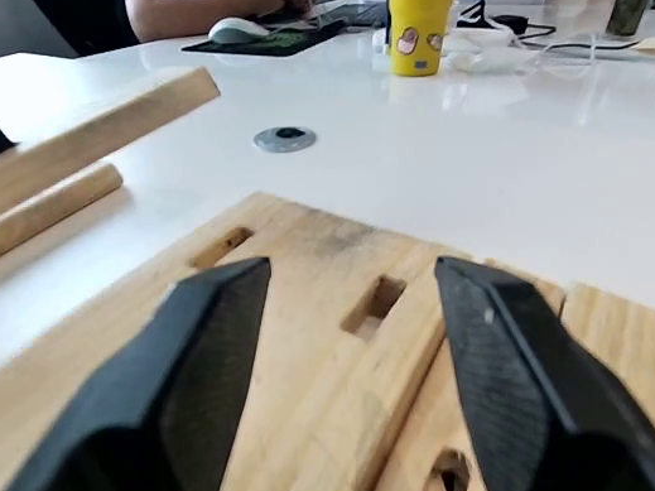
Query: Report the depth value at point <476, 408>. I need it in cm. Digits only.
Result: 7.4
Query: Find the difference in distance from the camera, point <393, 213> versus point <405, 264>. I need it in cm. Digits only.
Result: 7.8
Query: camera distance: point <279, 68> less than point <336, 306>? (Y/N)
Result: N
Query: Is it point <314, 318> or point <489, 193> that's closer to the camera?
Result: point <314, 318>
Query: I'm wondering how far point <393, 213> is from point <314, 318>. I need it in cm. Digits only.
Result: 12.1
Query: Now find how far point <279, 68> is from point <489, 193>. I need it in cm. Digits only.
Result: 46.8
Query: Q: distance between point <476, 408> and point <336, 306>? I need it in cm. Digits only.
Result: 8.7
